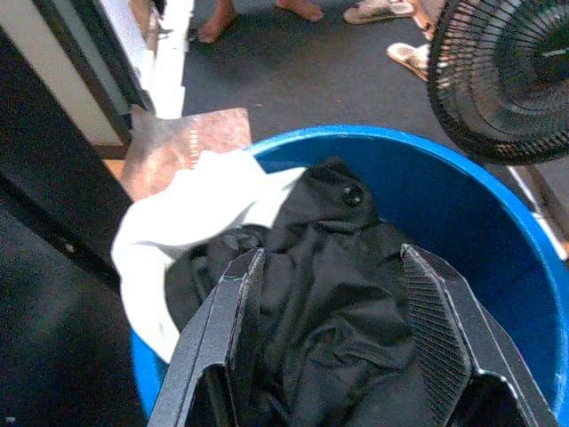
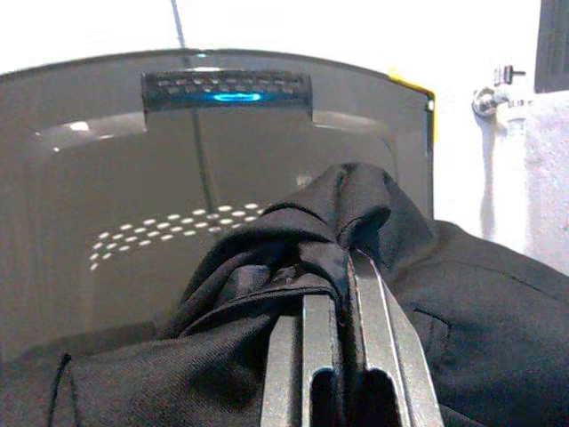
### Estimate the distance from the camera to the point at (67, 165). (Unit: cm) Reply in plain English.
The point at (67, 165) sits about 30.7 cm away.

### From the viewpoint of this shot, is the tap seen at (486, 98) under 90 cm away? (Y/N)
Y.

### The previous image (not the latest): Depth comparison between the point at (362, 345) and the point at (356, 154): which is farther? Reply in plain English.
The more distant is the point at (356, 154).

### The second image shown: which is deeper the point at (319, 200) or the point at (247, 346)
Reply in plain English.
Probably the point at (319, 200).

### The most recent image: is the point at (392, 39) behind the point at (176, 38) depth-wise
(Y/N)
Y.

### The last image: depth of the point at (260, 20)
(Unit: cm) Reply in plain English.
About 47.8 cm from the camera.

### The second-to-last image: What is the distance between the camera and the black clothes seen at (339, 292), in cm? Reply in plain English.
Maybe 29.3 cm.

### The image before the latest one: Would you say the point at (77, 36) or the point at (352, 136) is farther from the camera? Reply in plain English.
That's the point at (77, 36).

